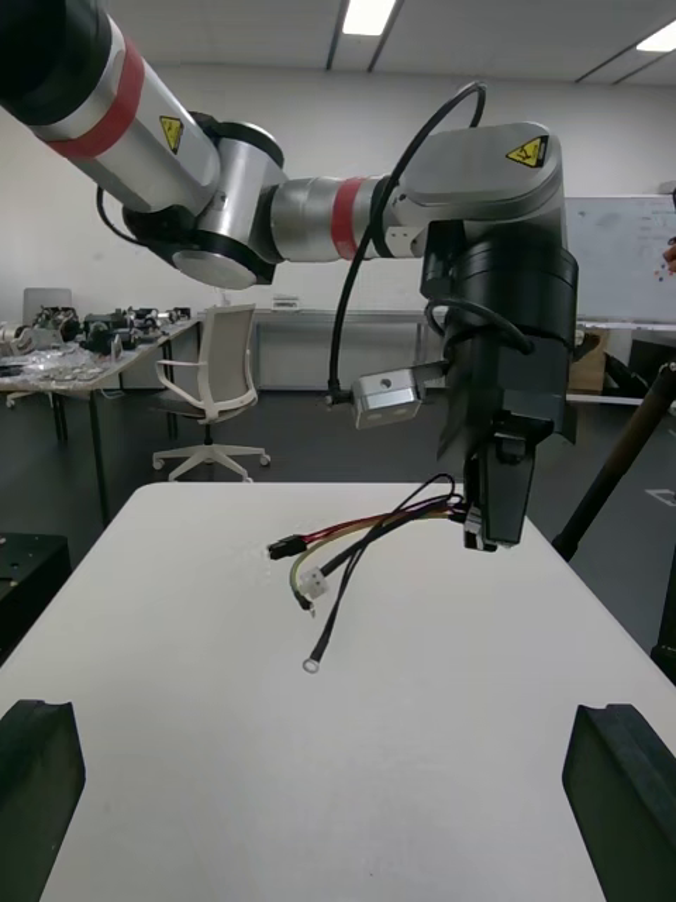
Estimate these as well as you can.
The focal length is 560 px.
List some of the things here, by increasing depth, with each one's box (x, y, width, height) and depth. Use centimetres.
1. black tripod: [552, 361, 124, 324]; 109.3 cm
2. white office chair: [154, 304, 116, 178]; 308.8 cm
3. whiteboard: [566, 196, 110, 128]; 418.4 cm

